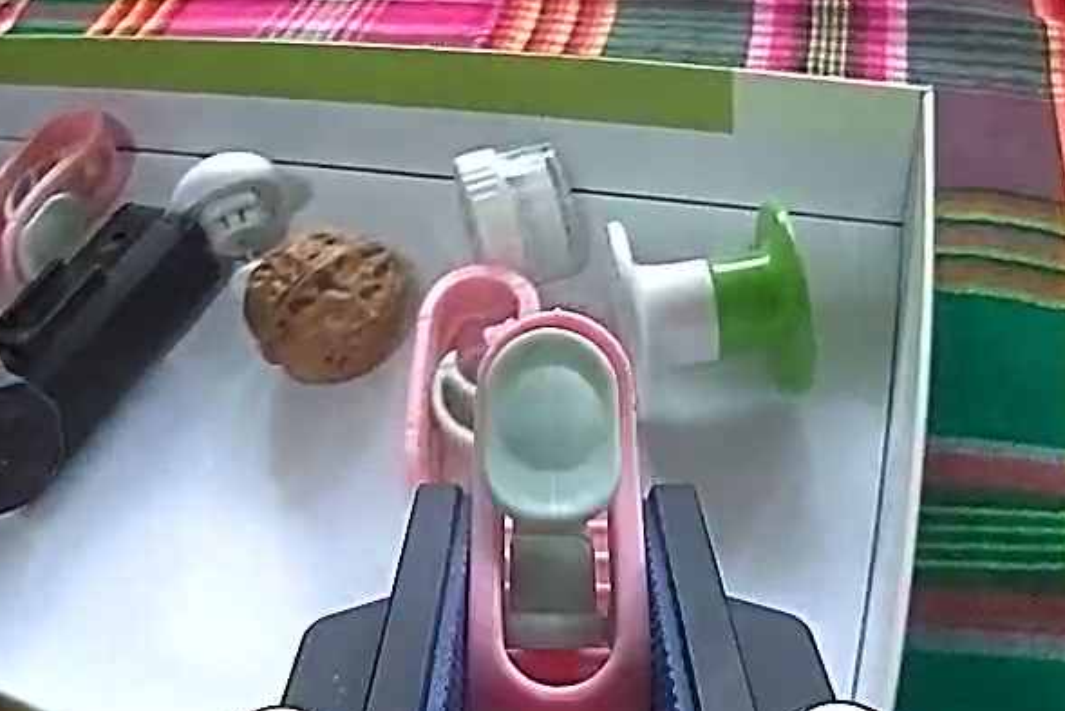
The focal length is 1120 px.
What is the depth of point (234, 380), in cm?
21.4
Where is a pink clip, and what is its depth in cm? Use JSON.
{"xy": [73, 160], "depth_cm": 24.1}
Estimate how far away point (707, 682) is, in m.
0.085
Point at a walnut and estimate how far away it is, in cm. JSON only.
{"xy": [333, 297], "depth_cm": 19.7}
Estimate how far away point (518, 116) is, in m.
0.228
